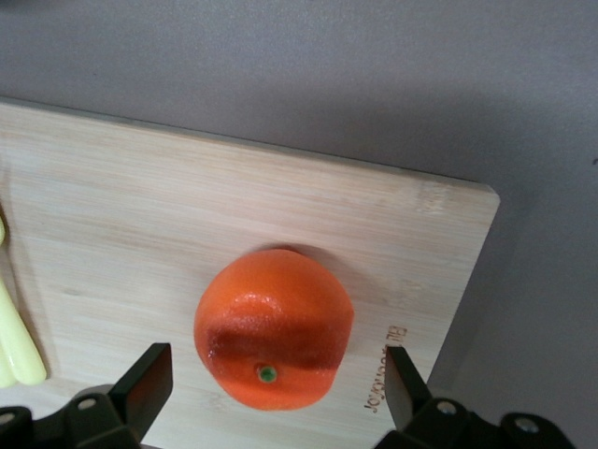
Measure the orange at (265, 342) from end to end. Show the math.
Actual size ~ 7.2 cm
Endpoints: (242, 402), (301, 255)
Size in pixels = sqrt((301 - 242)**2 + (402 - 255)**2) = 158 px
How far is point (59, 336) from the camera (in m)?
0.237
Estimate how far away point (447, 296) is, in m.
0.192
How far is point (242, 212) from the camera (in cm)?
18.6
